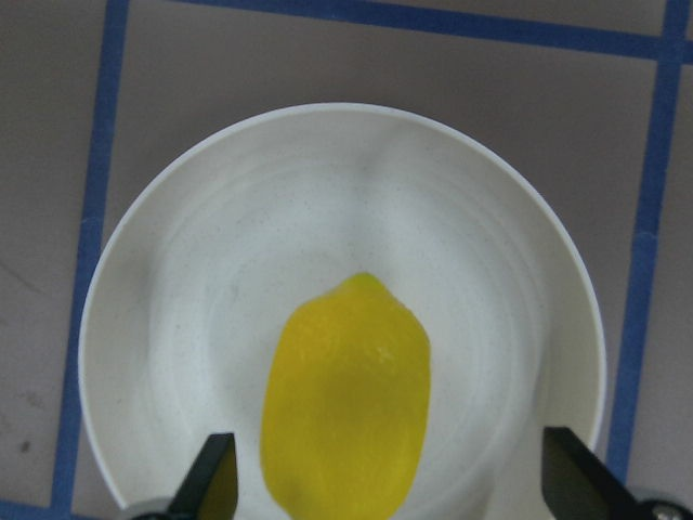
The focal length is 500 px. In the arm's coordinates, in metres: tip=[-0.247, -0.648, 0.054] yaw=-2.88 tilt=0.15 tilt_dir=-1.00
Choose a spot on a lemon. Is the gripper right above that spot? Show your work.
Lemon: pixel (344, 412)
Spot straight below the gripper: (385, 441)
Error right in the image ~ -0.012 m
Error up in the image ~ 0.010 m
Image right, in the arm's axes = (cos(yaw), sin(yaw)) = (cos(-2.88), sin(-2.88)) = (-0.966, -0.259)
Image up, in the arm's axes = (-sin(yaw), cos(yaw)) = (0.259, -0.966)
Move = error right * image right + error up * image up = -0.012 * (-0.966, -0.259) + 0.010 * (0.259, -0.966) = (0.014, -0.007) m
New position = tip + move = (-0.247, -0.648) + (0.014, -0.007) = (-0.233, -0.655) m
Length of the move = sqrt(0.014**2 + (-0.007)**2) = 0.016 m
Lined up (within 0.02 m)? 0.016 < 0.02, so yes
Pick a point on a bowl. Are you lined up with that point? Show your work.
Bowl: pixel (297, 199)
Spot straight below the gripper: (385, 441)
Error right in the image ~ -0.033 m
Error up in the image ~ 0.085 m
Image right, in the arm's axes = (cos(yaw), sin(yaw)) = (cos(-2.88), sin(-2.88)) = (-0.966, -0.259)
Image up, in the arm's axes = (-sin(yaw), cos(yaw)) = (0.259, -0.966)
Move = error right * image right + error up * image up = -0.033 * (-0.966, -0.259) + 0.085 * (0.259, -0.966) = (0.054, -0.074) m
New position = tip + move = (-0.247, -0.648) + (0.054, -0.074) = (-0.193, -0.722) m
Length of the move = sqrt(0.054**2 + (-0.074)**2) = 0.092 m
Lined up (within 0.02 m)? 0.092 >= 0.02, so no
